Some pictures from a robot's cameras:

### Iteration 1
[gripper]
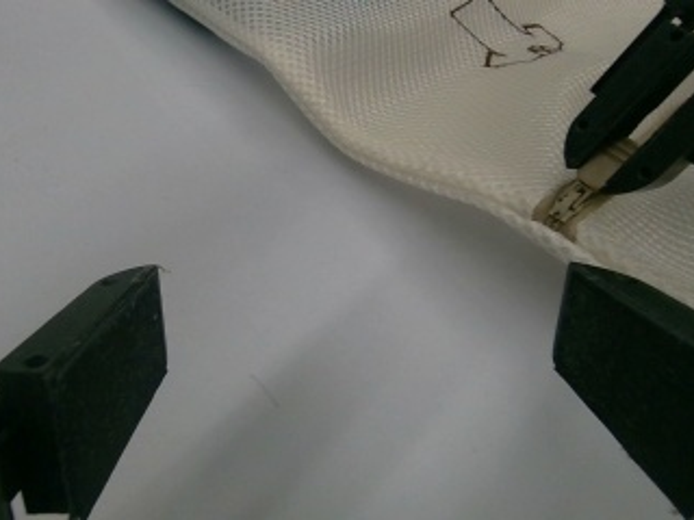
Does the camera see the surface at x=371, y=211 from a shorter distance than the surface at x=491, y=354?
no

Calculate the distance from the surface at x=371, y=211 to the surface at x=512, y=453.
About 11 cm apart.

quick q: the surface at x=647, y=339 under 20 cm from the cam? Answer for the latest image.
yes


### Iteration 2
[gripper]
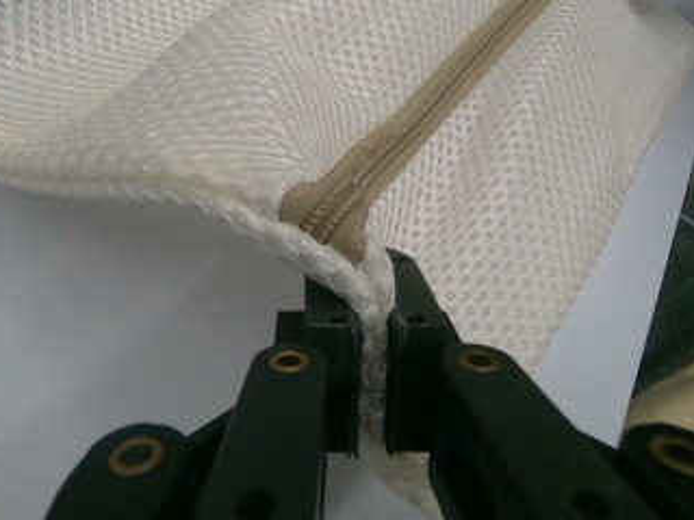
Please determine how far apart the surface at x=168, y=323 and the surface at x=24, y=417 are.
Around 6 cm.

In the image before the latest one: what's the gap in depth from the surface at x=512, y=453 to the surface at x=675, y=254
About 4 cm further away.

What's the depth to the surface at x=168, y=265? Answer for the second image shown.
The camera is 18 cm from the surface at x=168, y=265.

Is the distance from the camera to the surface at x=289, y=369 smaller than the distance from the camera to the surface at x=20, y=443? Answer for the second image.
yes

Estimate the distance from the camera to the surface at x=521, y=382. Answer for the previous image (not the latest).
Depth: 17 cm.

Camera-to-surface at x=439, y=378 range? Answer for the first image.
Roughly 17 cm.

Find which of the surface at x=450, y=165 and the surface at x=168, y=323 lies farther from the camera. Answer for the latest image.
Farther: the surface at x=450, y=165

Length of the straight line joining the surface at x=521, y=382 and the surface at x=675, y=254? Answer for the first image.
About 9 cm.

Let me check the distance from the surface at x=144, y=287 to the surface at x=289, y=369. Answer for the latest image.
approx 12 cm

